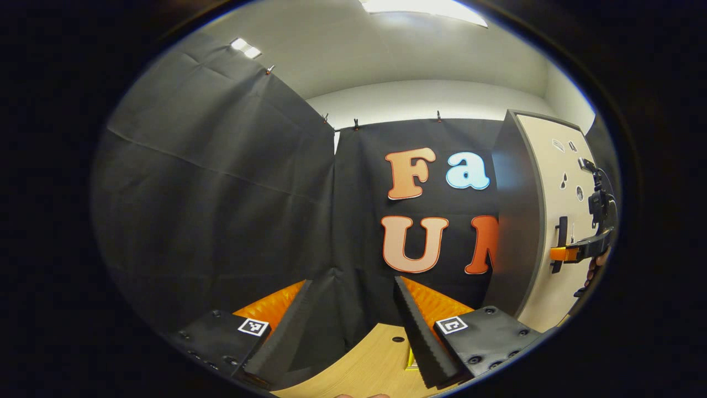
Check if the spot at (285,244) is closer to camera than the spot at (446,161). Yep
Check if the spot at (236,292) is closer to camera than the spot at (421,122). Yep
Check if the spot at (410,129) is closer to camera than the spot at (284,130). Nope
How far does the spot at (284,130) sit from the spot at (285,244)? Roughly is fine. 21 inches
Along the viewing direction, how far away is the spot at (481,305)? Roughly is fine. 19 inches
